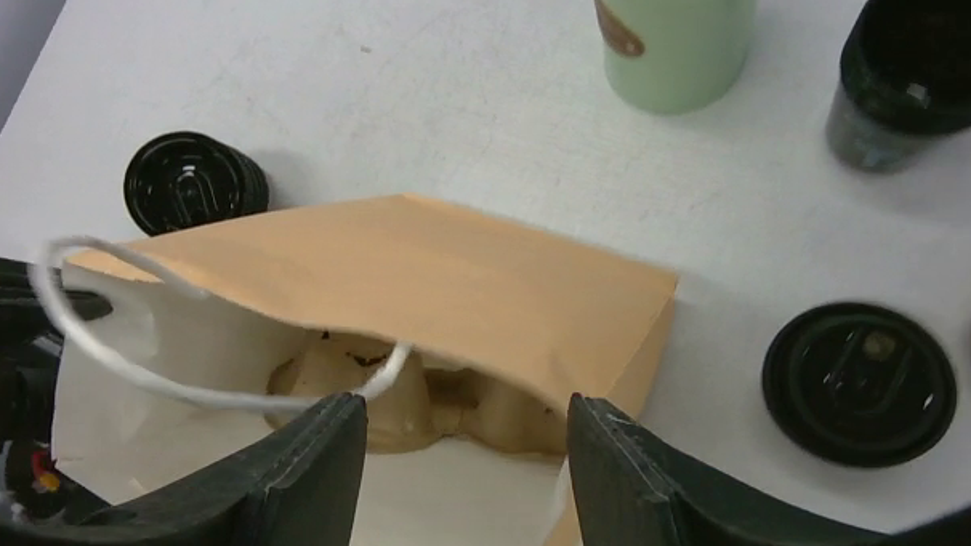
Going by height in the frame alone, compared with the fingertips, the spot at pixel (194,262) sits higher.
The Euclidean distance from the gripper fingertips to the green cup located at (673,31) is 32.1 centimeters.
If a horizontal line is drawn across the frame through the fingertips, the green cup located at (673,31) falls above it.
